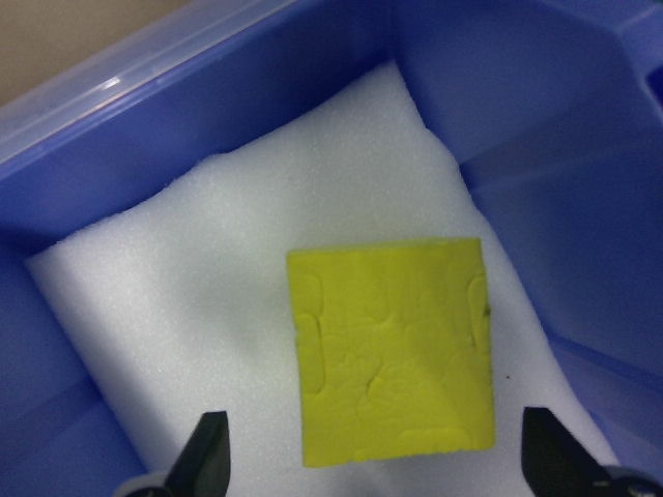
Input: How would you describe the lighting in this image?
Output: Somewhat dim, with soft shadows.
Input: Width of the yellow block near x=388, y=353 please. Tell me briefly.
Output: I'd estimate 0.056 m.
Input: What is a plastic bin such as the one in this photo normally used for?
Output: It is normally used for storing or carrying items.
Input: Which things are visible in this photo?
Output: A yellow block, a white foam-like sheet, a blue plastic bin and the dark tips of a gripper are visible.
